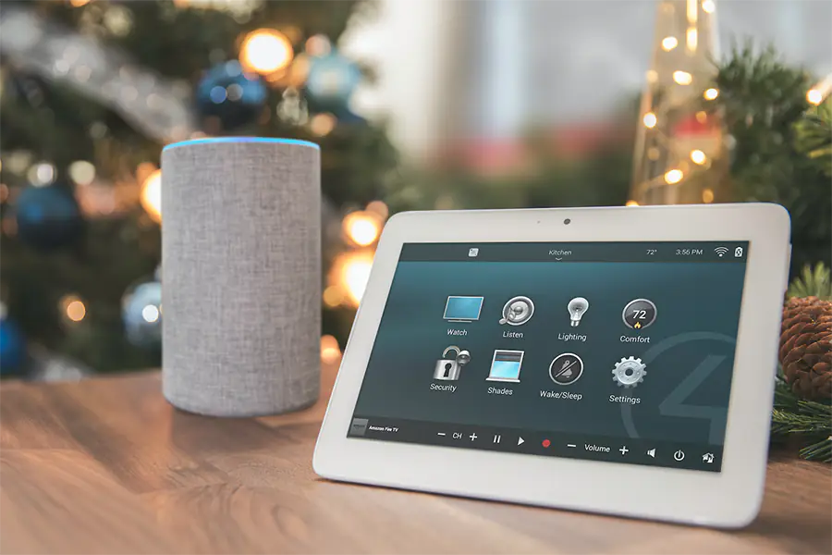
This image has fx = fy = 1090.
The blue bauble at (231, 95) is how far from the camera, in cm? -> Around 105.3 cm.
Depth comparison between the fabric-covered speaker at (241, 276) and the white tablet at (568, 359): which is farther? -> The fabric-covered speaker.
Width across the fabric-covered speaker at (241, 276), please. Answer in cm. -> Around 8.3 cm.
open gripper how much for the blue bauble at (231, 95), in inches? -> Around 2.7 in.
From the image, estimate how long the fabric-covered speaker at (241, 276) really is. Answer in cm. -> Around 14.7 cm.
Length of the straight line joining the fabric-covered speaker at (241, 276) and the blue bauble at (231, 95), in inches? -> Around 20.2 in.
